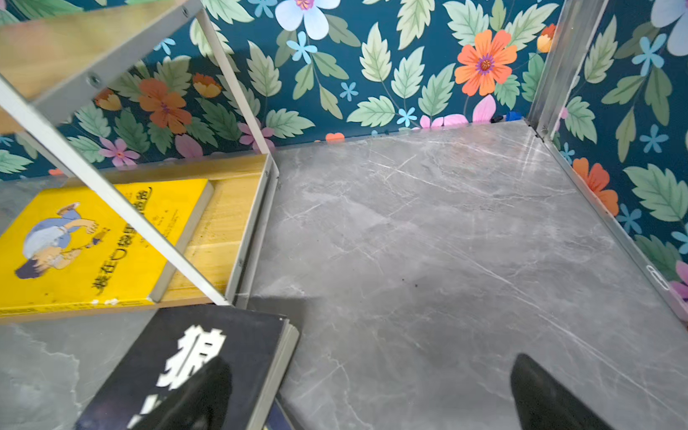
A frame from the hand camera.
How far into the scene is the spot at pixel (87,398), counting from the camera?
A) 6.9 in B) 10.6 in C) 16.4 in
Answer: B
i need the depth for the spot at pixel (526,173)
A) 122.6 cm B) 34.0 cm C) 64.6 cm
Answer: B
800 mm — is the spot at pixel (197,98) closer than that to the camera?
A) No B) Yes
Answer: B
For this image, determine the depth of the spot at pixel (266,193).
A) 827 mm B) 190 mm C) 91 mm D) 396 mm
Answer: D
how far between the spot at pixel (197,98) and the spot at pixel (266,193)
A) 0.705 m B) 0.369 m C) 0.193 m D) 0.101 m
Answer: C
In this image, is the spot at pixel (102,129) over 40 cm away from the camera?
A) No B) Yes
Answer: B
